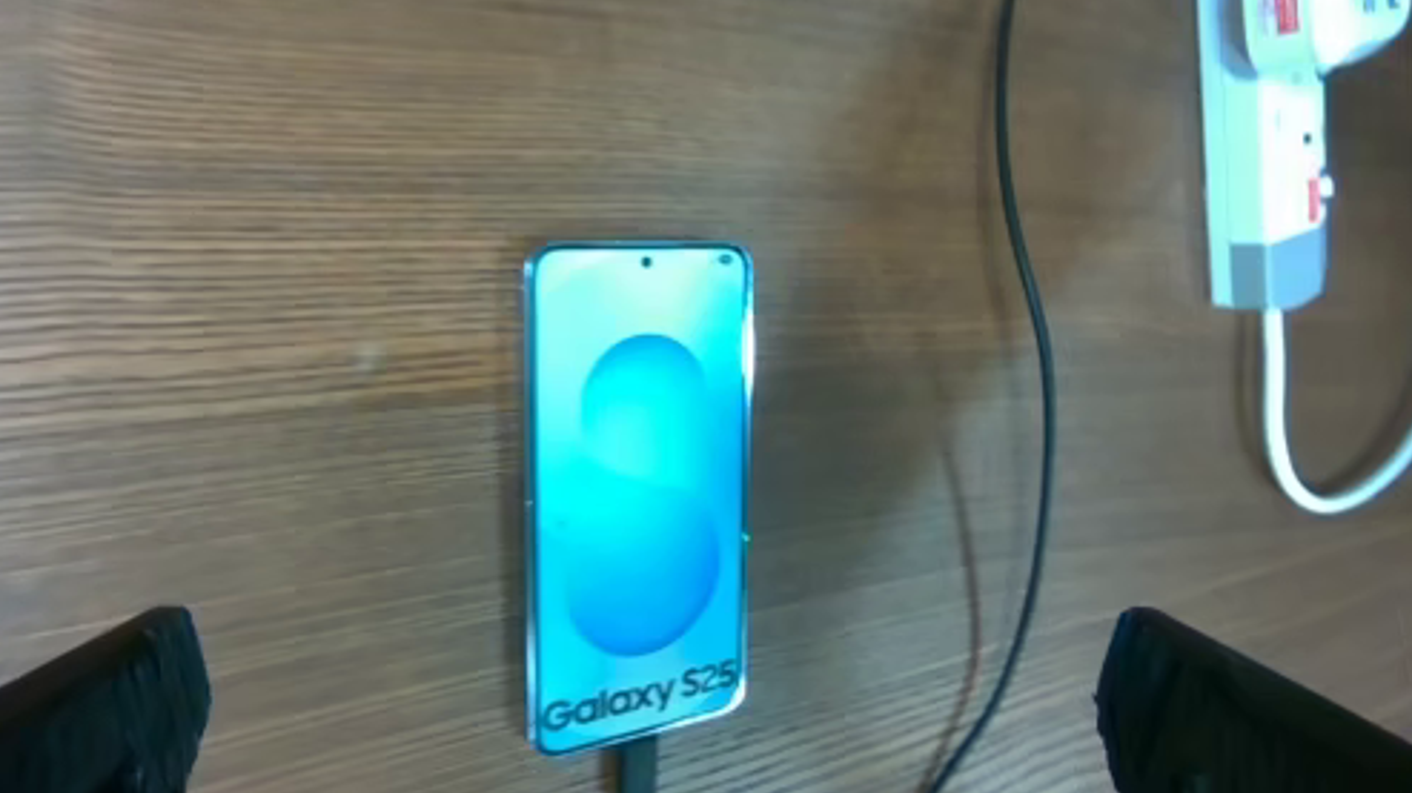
Operator: Measure longest side of the phone at pixel (640, 307). Measure in cm. Answer in JSON.
Robot: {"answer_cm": 14.3}
